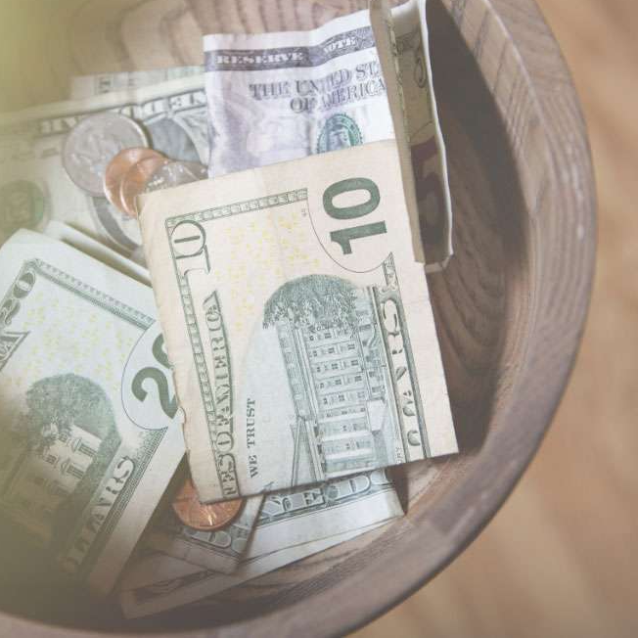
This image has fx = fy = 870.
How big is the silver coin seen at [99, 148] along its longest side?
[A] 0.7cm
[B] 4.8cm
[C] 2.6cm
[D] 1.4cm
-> C
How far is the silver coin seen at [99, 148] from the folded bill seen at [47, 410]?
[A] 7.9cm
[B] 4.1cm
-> A
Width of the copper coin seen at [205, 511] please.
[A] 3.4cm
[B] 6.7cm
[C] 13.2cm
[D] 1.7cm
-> D
